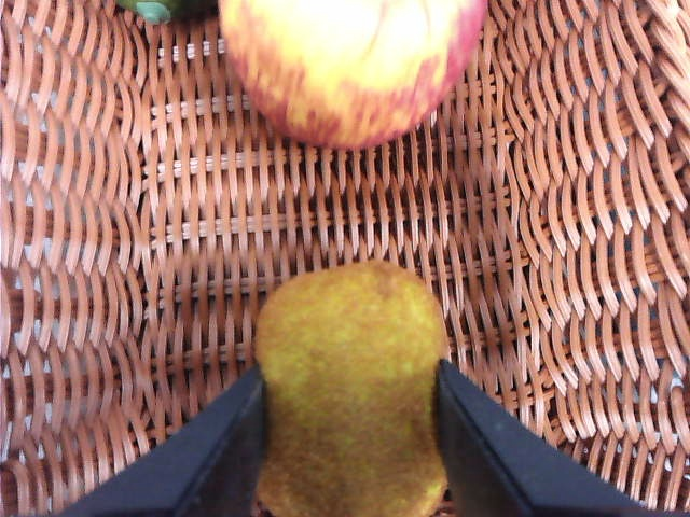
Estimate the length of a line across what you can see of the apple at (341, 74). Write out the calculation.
Physical span ≈ 6.1 cm
Edges: (236, 74), (461, 74)
Apparent span = 461 − 236 = 225 px
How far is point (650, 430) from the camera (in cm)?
13.4
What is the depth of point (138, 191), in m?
0.164
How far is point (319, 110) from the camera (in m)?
0.128
